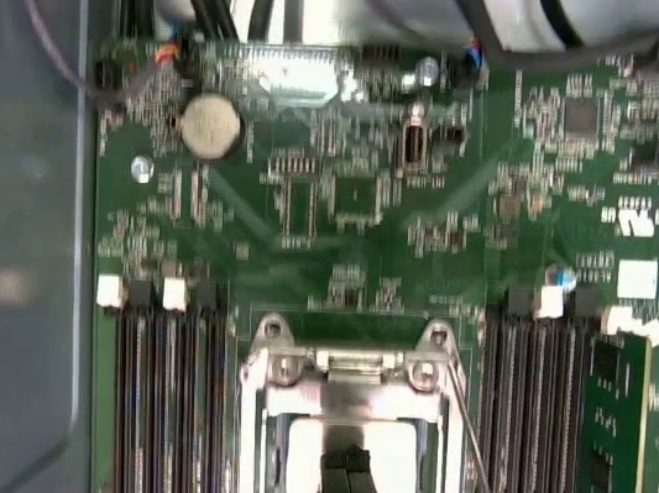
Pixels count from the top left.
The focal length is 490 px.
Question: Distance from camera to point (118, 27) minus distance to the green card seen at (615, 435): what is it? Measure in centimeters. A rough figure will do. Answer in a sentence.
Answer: The gap is 3 centimetres.

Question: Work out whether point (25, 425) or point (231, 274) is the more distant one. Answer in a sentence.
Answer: I'd go with point (231, 274).

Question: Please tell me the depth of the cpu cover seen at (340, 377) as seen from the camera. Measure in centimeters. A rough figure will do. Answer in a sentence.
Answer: I'd estimate 16 centimetres.

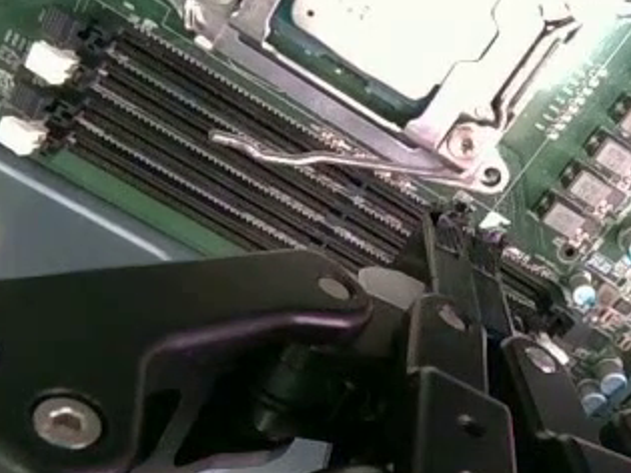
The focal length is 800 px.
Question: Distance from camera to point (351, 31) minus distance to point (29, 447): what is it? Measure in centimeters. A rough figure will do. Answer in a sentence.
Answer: The gap is 12 centimetres.

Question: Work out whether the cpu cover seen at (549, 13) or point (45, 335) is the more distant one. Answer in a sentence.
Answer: I'd go with the cpu cover seen at (549, 13).

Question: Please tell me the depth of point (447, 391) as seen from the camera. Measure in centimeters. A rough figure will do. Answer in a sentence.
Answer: I'd estimate 10 centimetres.

